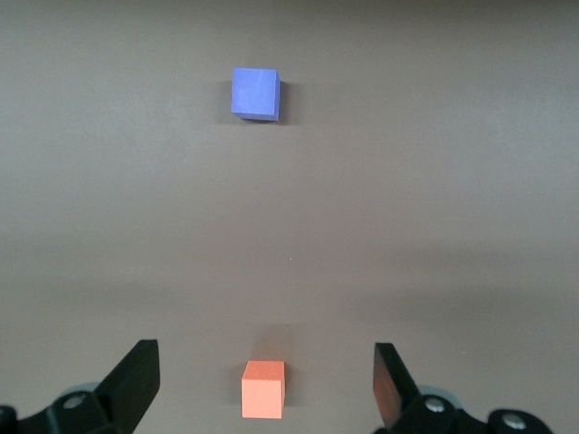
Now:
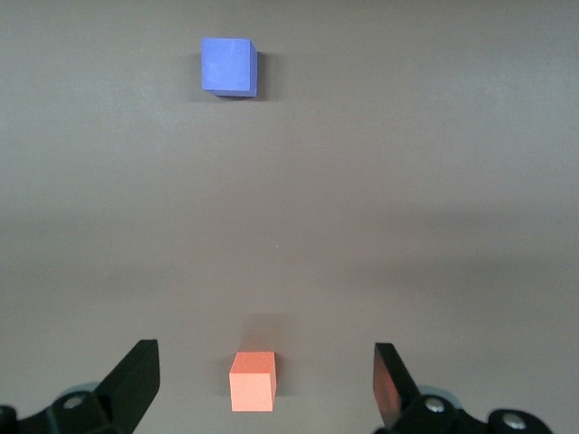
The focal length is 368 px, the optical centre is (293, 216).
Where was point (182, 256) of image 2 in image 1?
[201, 266]
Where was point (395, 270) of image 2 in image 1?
[402, 286]
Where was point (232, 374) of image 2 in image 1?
[244, 380]
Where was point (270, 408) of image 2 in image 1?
[279, 416]
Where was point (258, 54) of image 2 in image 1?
[281, 83]
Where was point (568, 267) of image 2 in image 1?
[565, 287]
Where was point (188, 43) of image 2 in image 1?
[219, 71]
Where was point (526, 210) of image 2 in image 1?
[525, 232]
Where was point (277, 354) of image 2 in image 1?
[287, 364]
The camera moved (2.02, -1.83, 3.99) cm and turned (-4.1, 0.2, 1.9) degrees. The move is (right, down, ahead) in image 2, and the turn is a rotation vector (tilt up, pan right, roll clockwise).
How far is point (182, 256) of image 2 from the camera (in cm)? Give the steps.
In image 1: (201, 266)
Lens distortion: small
With the camera's turn undone = (201, 266) rotated by (4.1, -0.2, -1.9) degrees = (202, 242)
Parallax in x = 202 − 182 = 20 px
Pixels from centre = 202 − 293 = -91 px
Depth = (focal length × move right − pixels from centre × move ahead) / parallax = (368 × 2.02 − (-91) × 3.99) / 20 = (743.36 − (-363.09)) / 20 = 1106.45 / 20 = 55.3 cm
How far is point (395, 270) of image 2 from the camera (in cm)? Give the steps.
In image 1: (402, 286)
Lens distortion: small
With the camera's turn undone = (402, 286) rotated by (4.1, -0.2, -1.9) degrees = (401, 255)
Parallax in y = 255 − 270 = -15 px
Pixels from centre = 255 − 216 = 39 px
Depth = (focal length × move down − pixels from centre × move ahead) / parallax = (368 × (-1.83) − 39 × 3.99) / (-15) = (-673.44 − 155.61) / (-15) = -829.05 / (-15) = 55.3 cm
